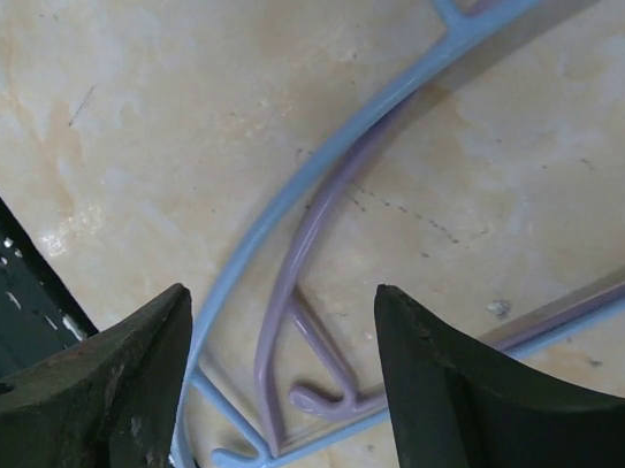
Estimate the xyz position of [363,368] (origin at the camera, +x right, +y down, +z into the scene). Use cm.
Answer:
(2.1, 5.7, 21.4)

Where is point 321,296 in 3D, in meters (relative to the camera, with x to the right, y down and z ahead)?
(0.004, 0.025, 0.204)

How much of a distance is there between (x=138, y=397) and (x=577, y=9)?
0.163 m

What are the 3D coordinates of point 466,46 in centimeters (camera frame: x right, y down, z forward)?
(5.0, -6.1, 16.1)

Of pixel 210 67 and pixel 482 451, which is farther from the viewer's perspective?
pixel 210 67

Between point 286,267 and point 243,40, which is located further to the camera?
point 286,267

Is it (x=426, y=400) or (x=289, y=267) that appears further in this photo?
(x=289, y=267)

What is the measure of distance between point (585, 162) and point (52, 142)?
200 millimetres

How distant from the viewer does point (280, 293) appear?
20.3cm

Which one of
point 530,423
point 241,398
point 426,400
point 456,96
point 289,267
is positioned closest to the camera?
point 530,423

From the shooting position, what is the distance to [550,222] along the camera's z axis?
17.9 cm

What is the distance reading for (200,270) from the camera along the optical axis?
0.209m

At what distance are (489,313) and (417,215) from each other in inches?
1.93

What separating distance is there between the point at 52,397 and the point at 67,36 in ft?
0.522

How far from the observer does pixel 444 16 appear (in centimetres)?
15.9

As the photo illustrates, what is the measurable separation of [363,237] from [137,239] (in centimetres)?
9.4

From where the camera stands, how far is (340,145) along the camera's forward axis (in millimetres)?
180

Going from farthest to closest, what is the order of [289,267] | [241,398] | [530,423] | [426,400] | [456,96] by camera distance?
1. [241,398]
2. [289,267]
3. [456,96]
4. [426,400]
5. [530,423]

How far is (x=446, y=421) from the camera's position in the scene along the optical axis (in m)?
0.084

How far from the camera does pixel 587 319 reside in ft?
0.623

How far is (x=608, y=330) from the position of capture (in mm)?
190

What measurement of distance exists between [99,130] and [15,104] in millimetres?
37

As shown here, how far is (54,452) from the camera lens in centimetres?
6.1
